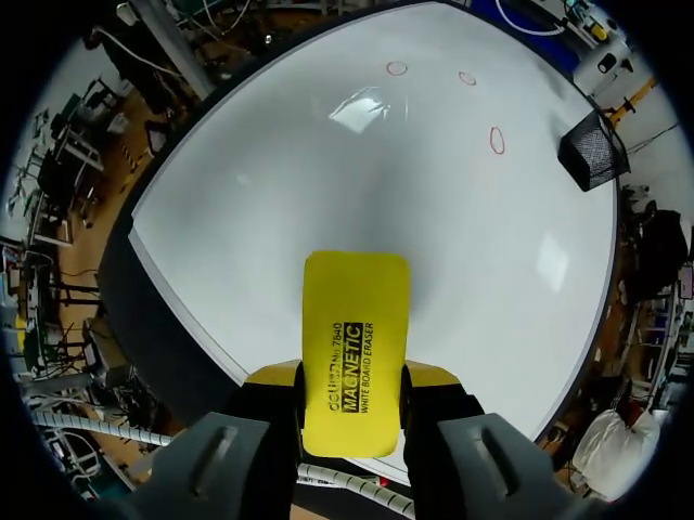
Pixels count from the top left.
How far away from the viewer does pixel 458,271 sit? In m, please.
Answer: 0.177 meters
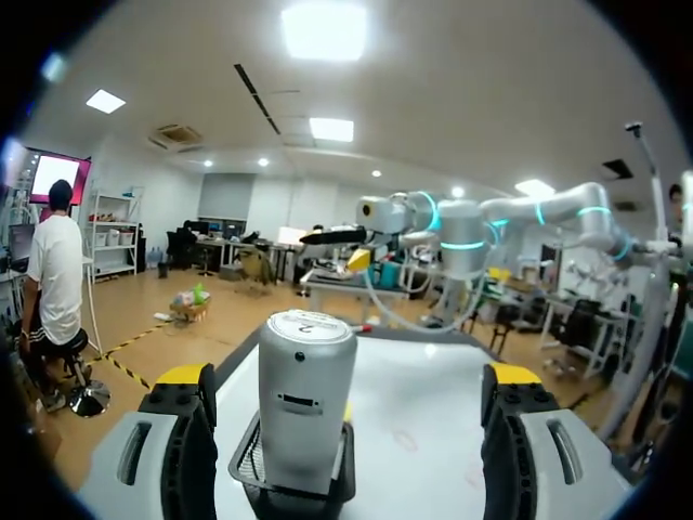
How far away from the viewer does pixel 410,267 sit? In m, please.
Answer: 4.788 meters
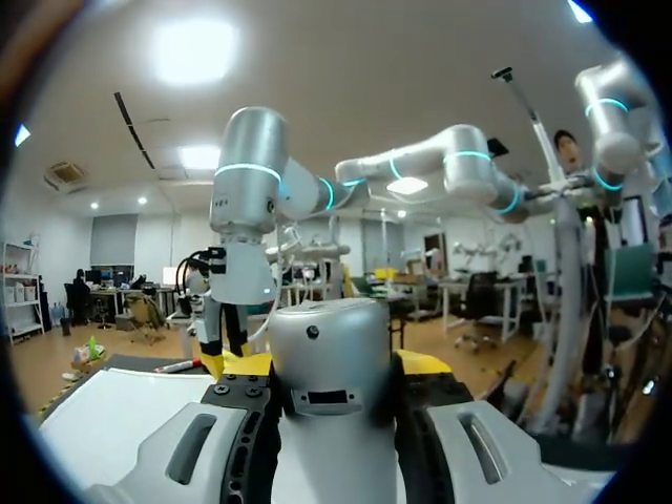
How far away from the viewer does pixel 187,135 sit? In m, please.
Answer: 1.898 meters
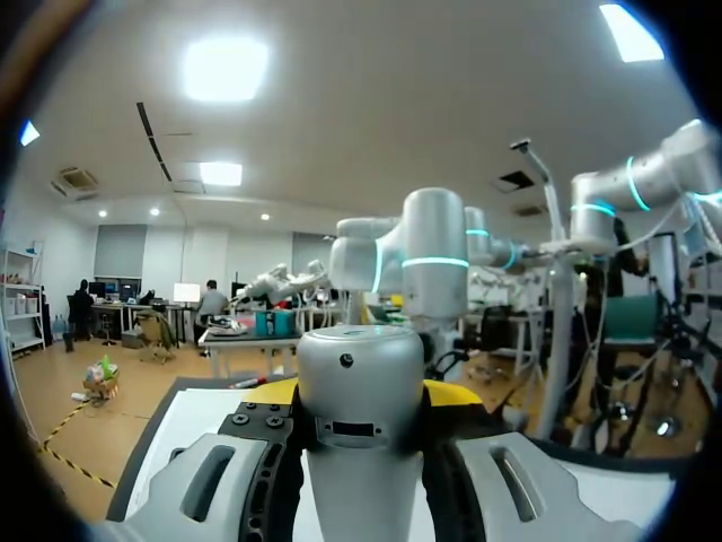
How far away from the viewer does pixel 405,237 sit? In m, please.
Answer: 0.345 meters
